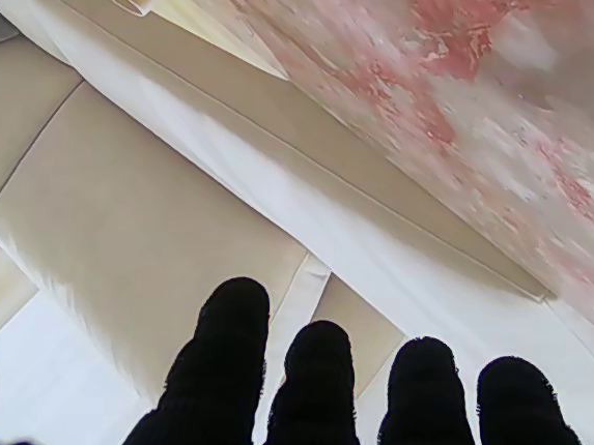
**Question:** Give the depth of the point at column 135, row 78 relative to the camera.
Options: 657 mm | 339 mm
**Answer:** 657 mm

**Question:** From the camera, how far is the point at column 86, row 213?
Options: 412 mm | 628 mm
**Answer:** 628 mm

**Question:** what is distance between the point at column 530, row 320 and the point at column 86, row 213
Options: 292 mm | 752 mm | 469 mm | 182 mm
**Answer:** 469 mm

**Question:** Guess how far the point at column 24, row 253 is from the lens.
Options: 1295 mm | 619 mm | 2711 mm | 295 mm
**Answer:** 619 mm

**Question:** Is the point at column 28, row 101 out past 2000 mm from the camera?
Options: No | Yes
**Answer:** No

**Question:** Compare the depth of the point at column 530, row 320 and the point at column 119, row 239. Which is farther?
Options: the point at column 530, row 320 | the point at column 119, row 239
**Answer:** the point at column 119, row 239

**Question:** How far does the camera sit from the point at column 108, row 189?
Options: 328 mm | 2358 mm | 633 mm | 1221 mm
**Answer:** 633 mm

